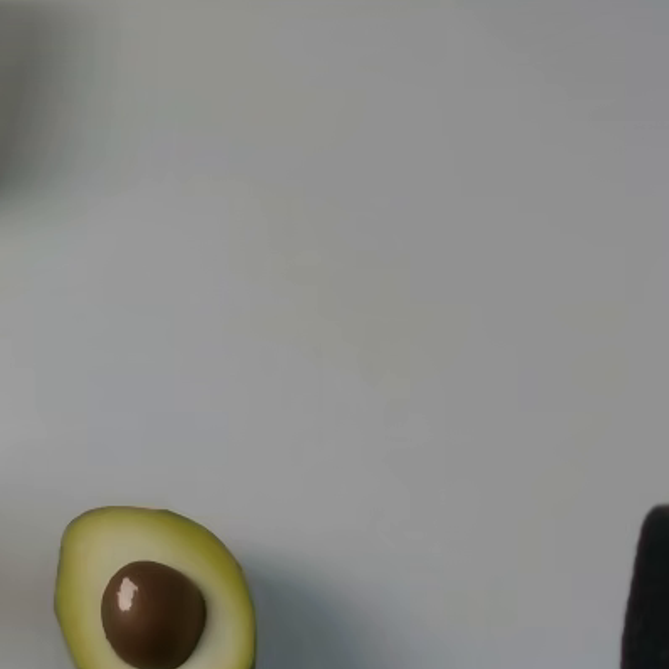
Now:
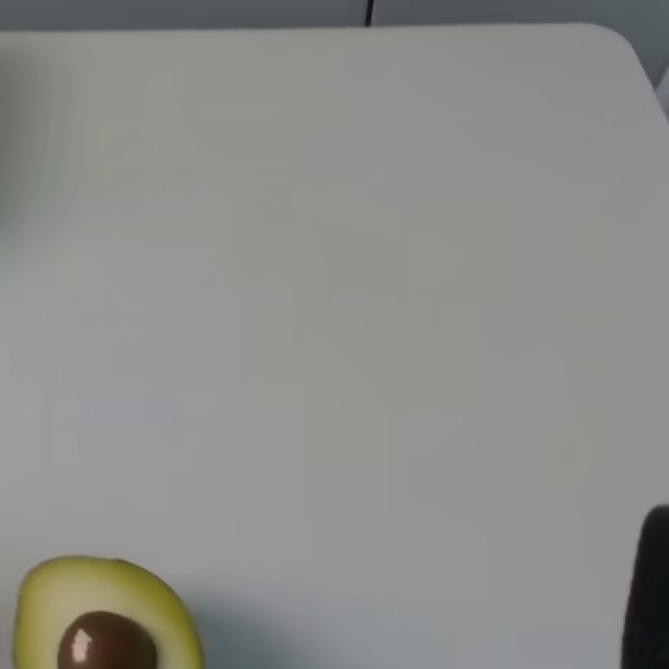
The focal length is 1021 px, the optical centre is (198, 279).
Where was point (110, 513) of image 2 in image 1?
[153, 466]
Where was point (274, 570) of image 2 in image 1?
[324, 528]
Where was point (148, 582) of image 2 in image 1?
[196, 533]
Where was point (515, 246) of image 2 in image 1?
[575, 204]
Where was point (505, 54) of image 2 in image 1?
[562, 11]
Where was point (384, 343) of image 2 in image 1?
[438, 300]
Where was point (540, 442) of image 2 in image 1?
[603, 404]
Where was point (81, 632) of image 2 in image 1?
[126, 581]
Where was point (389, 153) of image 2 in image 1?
[442, 109]
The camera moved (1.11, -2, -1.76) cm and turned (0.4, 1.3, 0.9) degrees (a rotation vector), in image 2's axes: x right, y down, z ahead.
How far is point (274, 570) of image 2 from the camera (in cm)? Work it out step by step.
Match in image 1: (324, 528)
Lens distortion: small
Corrected for the turn = (324, 528) rotated by (-0.4, -1.3, -0.9) degrees = (305, 533)
Shift in y = 533 - 570 = -37 px
Pixels from centre = 533 - 279 = 254 px
Depth = (focal length * move down - pixels from centre * move ahead) / shift = (1021 * (-2) - 254 * (-1.76)) / (-37) = (-2042 - (-447.04)) / (-37) = -1594.96 / (-37) = 43.1 cm
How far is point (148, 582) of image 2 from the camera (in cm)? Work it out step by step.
Match in image 1: (196, 533)
Lens distortion: small
Corrected for the turn = (196, 533) rotated by (-0.4, -1.3, -0.9) degrees = (177, 541)
Shift in y = 541 - 582 = -41 px
Pixels from centre = 541 - 279 = 262 px
Depth = (focal length * move down - pixels from centre * move ahead) / shift = (1021 * (-2) - 262 * (-1.76)) / (-41) = (-2042 - (-461.12)) / (-41) = -1580.88 / (-41) = 38.6 cm
